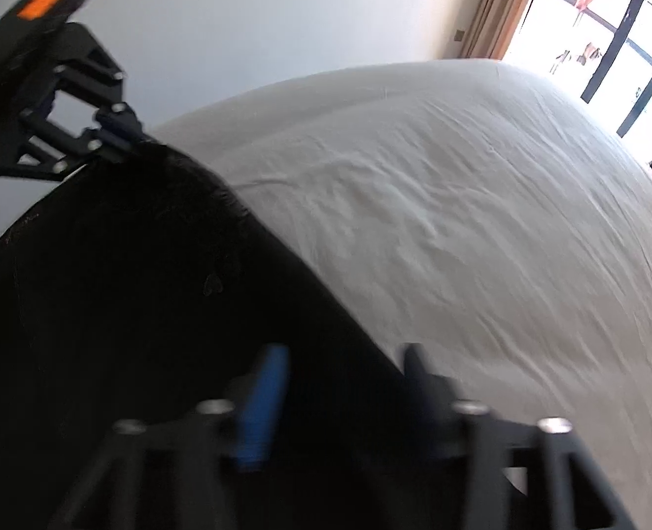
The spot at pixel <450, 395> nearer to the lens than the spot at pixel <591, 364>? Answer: Yes
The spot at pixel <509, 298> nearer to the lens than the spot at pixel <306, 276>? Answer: No
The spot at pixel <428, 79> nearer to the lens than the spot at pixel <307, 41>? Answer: Yes
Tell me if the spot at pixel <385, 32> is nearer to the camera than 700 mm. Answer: No
